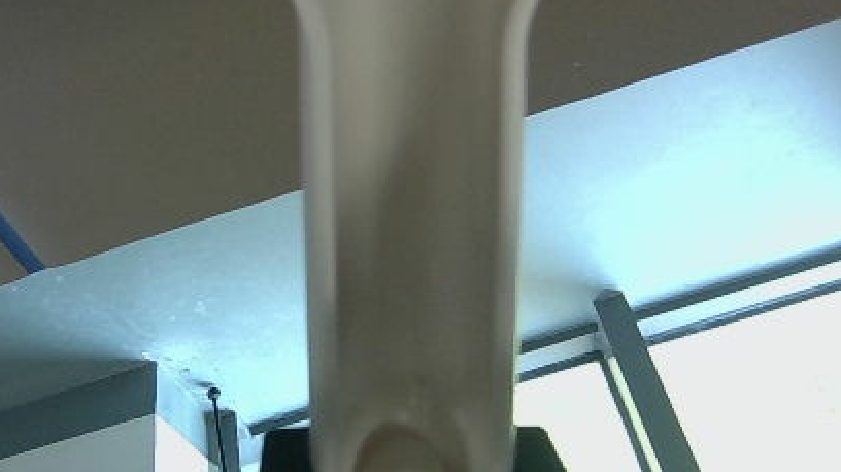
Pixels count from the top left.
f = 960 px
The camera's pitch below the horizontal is 42 degrees.
